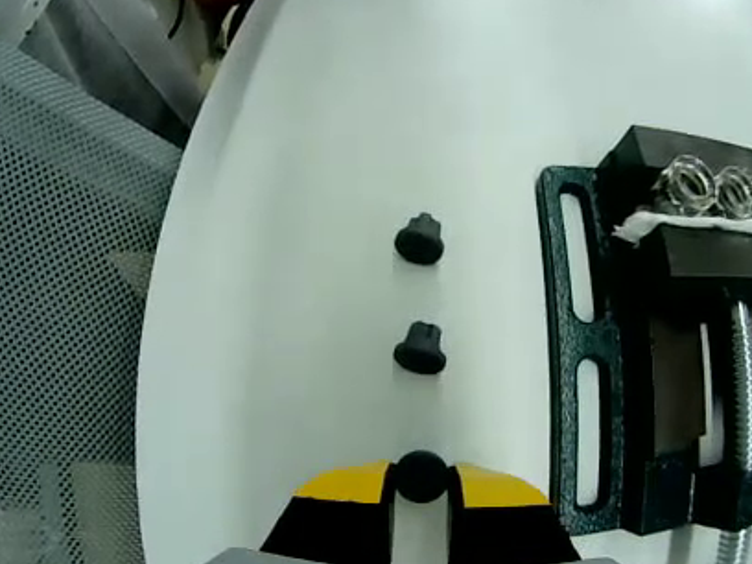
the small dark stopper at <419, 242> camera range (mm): 147
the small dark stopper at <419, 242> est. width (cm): 1.9
